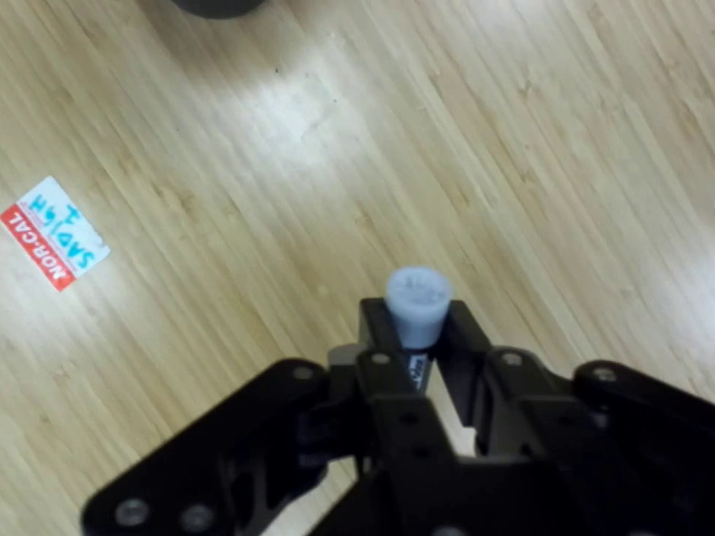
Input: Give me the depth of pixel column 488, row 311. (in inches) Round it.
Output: Approximately 12 inches
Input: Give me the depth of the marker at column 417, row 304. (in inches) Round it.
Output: Approximately 6 inches
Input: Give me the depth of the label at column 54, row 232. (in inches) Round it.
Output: Approximately 11 inches
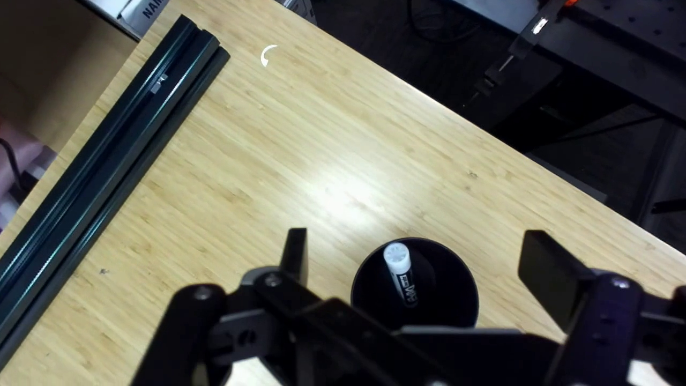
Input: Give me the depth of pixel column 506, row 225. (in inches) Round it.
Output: Approximately 15 inches
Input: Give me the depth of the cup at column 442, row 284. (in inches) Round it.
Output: Approximately 13 inches
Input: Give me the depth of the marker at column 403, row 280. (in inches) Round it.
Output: Approximately 12 inches
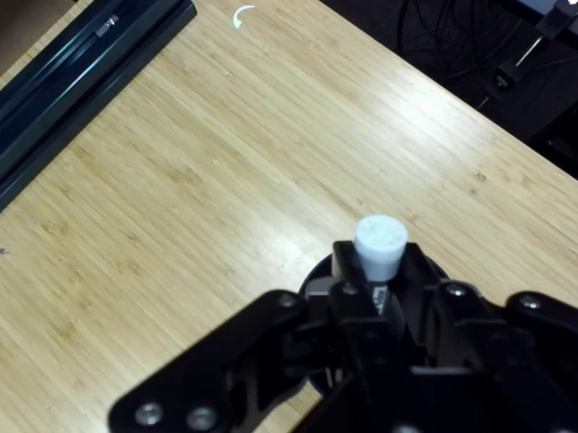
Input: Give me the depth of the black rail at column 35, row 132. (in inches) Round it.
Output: Approximately 14 inches
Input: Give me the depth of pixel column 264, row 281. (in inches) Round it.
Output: Approximately 14 inches
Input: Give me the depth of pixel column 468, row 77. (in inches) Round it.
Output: Approximately 46 inches
